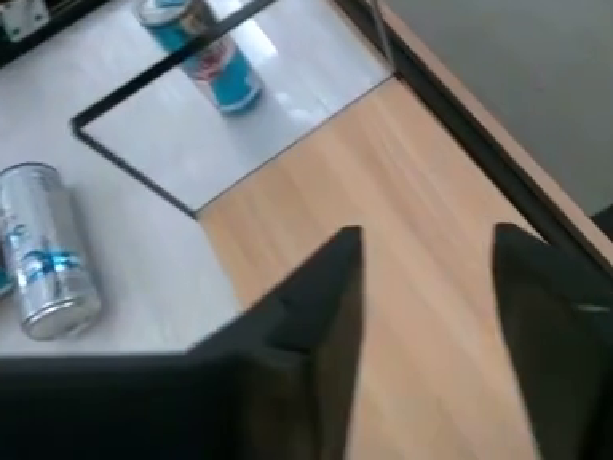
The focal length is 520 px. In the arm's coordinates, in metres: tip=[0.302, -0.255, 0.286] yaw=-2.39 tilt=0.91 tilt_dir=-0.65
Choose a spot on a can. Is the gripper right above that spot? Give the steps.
Can: at (55, 286)
Where the gripper would land: (480, 401)
Error right in the picture ~ -0.323 m
Error up in the picture ~ 0.091 m
Picture right, in the arm's axes = (cos(yaw), sin(yaw)) = (cos(-2.39), sin(-2.39)) = (-0.731, -0.683)
Picture up, in the arm's axes = (-sin(yaw), cos(yaw)) = (0.683, -0.731)
Move = error right * picture right + error up * picture up = -0.323 * (-0.731, -0.683) + 0.091 * (0.683, -0.731) = (0.298, 0.154) m
Target = tip + move = (0.302, -0.255) + (0.298, 0.154) = (0.600, -0.101) m
Length of the move = sqrt(0.298**2 + 0.154**2) = 0.335 m
Lined up (within 0.02 m)? 0.335 >= 0.02, so no
